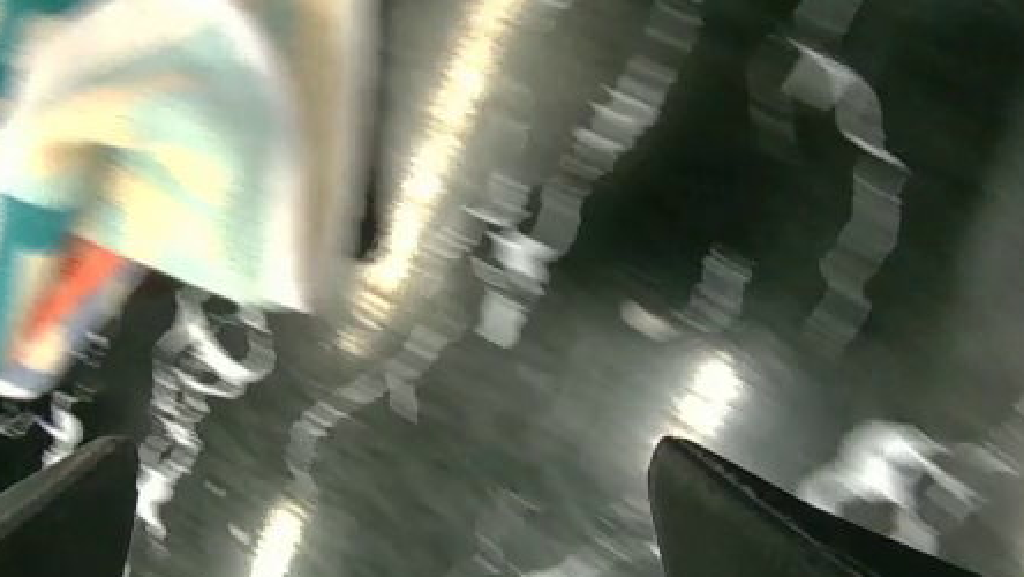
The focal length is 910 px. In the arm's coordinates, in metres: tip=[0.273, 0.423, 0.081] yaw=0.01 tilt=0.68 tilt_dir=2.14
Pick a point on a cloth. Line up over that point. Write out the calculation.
Cloth: at (77, 3)
Spot straight below the gripper: (507, 343)
Error right in the image ~ -0.089 m
Error up in the image ~ 0.074 m
Image right, in the arm's axes = (cos(yaw), sin(yaw)) = (cos(0.01), sin(0.01)) = (1.000, 0.010)
Image up, in the arm's axes = (-sin(yaw), cos(yaw)) = (-0.010, 1.000)
Move = error right * image right + error up * image up = -0.089 * (1.000, 0.010) + 0.074 * (-0.010, 1.000) = (-0.090, 0.073) m
Goal = tip + move = (0.273, 0.423) + (-0.090, 0.073) = (0.183, 0.496) m
Distance to move = sqrt((-0.090)**2 + 0.073**2) = 0.116 m
Lined up already (within 0.02 m)? 0.116 >= 0.02, so no
